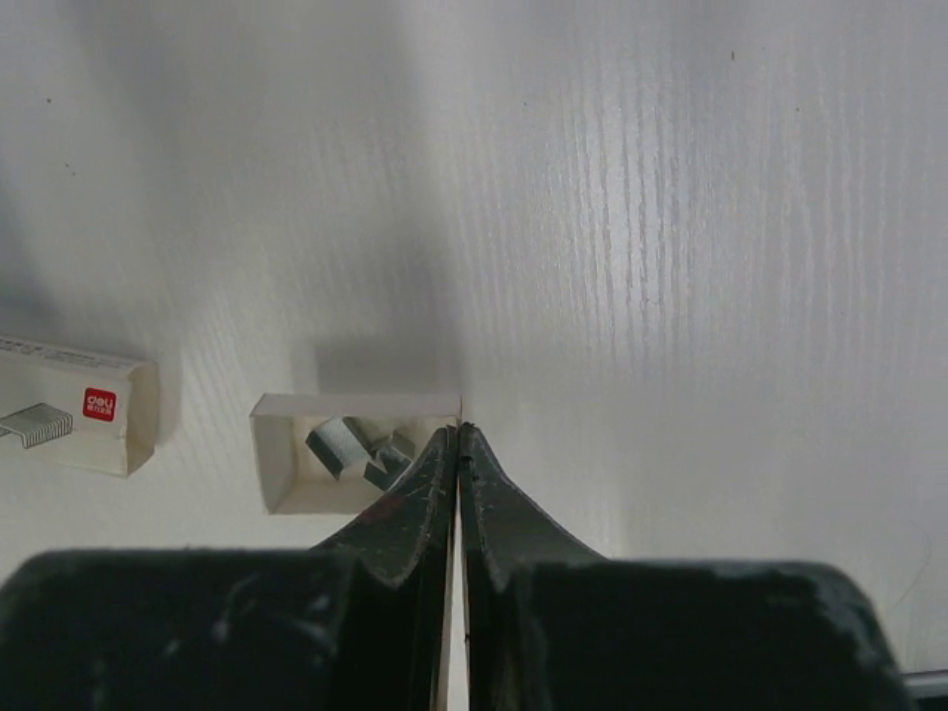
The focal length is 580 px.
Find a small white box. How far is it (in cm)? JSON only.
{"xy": [77, 408], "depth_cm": 15.7}
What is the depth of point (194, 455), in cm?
18.2
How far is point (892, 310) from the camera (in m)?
0.165
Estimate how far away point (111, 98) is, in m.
0.145
